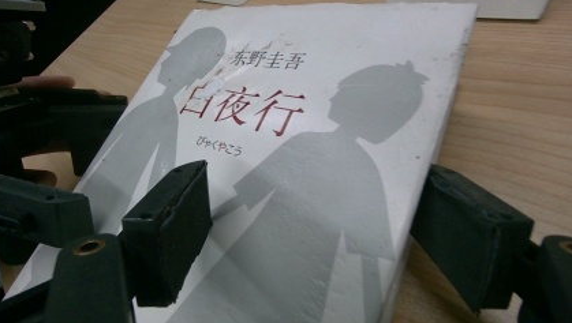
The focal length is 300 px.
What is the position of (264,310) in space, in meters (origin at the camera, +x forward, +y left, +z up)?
(0.076, 0.006, -0.038)

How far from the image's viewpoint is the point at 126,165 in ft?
0.420

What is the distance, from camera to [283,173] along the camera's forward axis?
0.287 ft

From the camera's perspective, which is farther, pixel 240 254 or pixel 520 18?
pixel 520 18

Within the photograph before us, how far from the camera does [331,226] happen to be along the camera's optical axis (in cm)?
7.6

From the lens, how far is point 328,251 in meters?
0.074

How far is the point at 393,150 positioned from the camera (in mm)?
79

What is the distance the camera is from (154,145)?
0.406 ft

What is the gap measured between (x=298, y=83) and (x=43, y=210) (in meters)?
0.103

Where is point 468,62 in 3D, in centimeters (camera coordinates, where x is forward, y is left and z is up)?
(14.8, -9.1, 5.0)

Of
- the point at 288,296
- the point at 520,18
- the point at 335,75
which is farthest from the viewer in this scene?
the point at 520,18

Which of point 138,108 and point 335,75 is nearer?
point 335,75

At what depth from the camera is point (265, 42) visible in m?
0.125

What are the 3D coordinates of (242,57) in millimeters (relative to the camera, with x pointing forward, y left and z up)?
(127, 19, 44)

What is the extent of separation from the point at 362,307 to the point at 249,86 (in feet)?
0.272

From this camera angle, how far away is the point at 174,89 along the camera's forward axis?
0.139m

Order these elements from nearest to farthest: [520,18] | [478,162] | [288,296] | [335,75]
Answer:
[288,296] < [335,75] < [478,162] < [520,18]

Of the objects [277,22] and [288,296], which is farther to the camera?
[277,22]

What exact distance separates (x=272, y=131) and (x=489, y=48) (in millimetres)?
126

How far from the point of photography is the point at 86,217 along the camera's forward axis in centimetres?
10.4

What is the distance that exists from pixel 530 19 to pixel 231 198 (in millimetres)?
167

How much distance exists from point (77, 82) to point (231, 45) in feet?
1.034

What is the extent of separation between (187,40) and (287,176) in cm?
11.6
